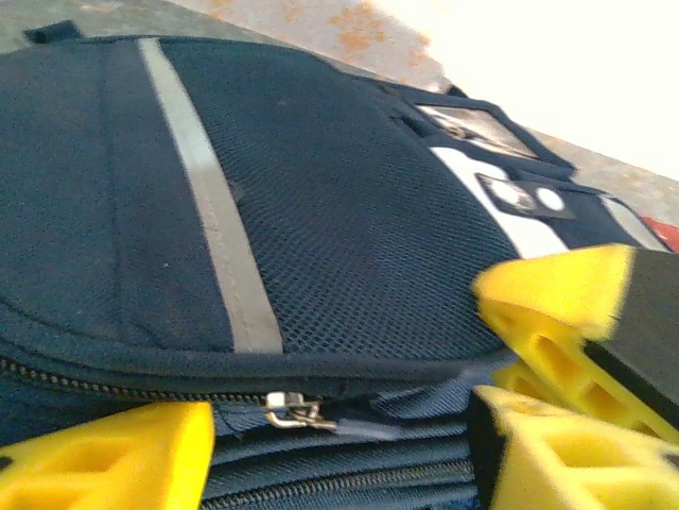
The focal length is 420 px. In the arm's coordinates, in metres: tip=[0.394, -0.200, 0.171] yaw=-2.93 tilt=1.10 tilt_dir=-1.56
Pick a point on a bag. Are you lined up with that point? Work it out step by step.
Bag: pixel (350, 244)
Where the gripper would land, going straight down: (339, 410)
Error right in the image ≈ 0.001 m
Error up in the image ≈ 0.044 m
Image right, in the arm's axes = (cos(yaw), sin(yaw)) = (cos(-2.93), sin(-2.93)) = (-0.978, -0.210)
Image up, in the arm's axes = (-sin(yaw), cos(yaw)) = (0.210, -0.978)
Move = error right × image right + error up × image up = 0.001 × (-0.978, -0.210) + 0.044 × (0.210, -0.978) = (0.008, -0.043) m
Target = tip + move = (0.394, -0.200) + (0.008, -0.043) = (0.402, -0.243) m
Distance to move = √(0.008² + (-0.043)²) = 0.044 m
Lined up (within 0.02 m)? 0.044 ≥ 0.02, so no
